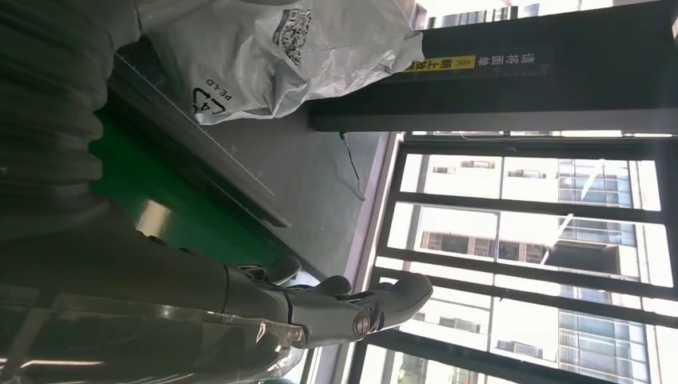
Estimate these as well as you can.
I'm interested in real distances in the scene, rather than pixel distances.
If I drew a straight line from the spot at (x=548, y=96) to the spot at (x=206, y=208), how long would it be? A string stretched from the spot at (x=548, y=96) to the spot at (x=206, y=208) would measure 39.0 centimetres.
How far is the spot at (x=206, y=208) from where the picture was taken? The spot at (x=206, y=208) has a depth from the camera of 41.4 centimetres.
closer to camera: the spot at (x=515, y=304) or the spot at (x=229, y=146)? Checking the spot at (x=515, y=304) against the spot at (x=229, y=146), the one with less depth is the spot at (x=229, y=146).
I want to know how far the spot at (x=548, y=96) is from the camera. From the look of it, the spot at (x=548, y=96) is 33.5 centimetres from the camera.
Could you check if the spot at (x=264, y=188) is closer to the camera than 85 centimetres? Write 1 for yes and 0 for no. 1
